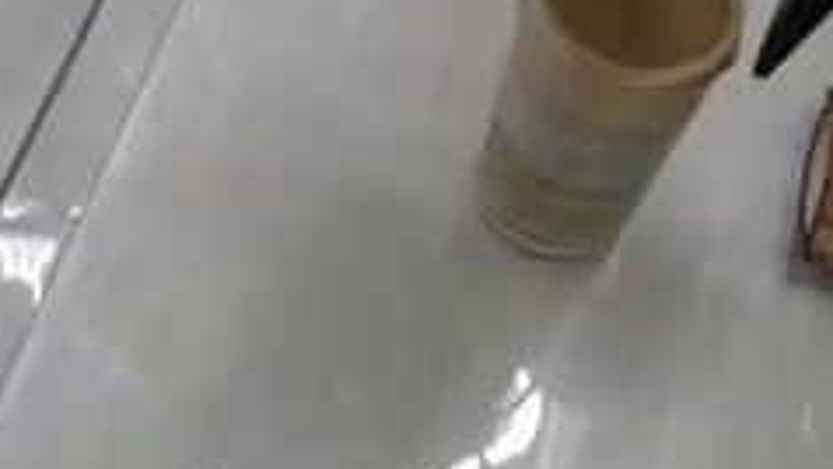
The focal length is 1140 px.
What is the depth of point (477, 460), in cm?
36.6
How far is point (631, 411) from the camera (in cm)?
37.8
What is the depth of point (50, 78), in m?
0.395
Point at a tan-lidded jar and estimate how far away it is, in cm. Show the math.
Position in the image: (628, 29)
Endpoints: (509, 62), (693, 108)
Apparent size = √((693 − 509)² + (108 − 62)²) = 190 px
Actual size ≈ 5.2 cm
Depth = focal length × actual size / apparent size = 1140 × 5.2 / 190 = 31.2 cm
